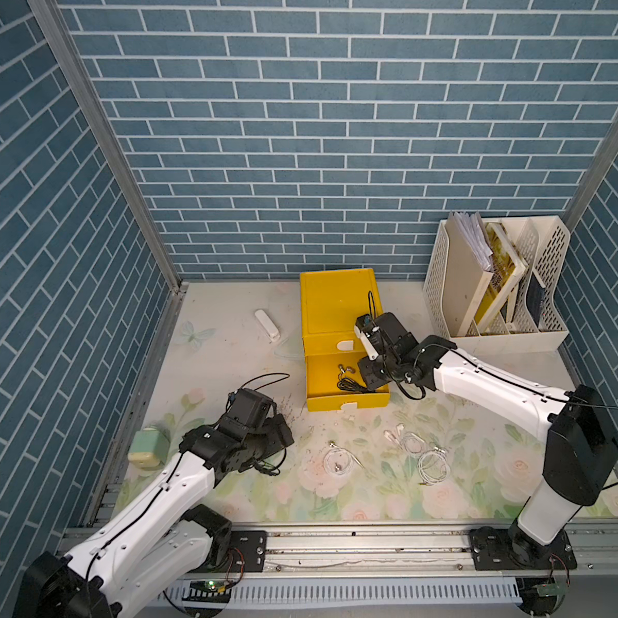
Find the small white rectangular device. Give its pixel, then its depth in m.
(270, 326), 1.084 m
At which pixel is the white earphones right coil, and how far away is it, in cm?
(433, 466), 85.6 cm
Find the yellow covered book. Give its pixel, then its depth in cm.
(508, 270), 91.7 cm
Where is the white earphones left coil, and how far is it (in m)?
(337, 460), 0.869 m
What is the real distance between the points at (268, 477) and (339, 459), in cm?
16.3
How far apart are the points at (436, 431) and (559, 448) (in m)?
0.486
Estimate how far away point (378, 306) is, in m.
0.881
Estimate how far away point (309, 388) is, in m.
0.896
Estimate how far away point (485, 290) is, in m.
0.865
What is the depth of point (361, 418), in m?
0.939
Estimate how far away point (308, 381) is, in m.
0.898
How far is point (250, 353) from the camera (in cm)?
105.8
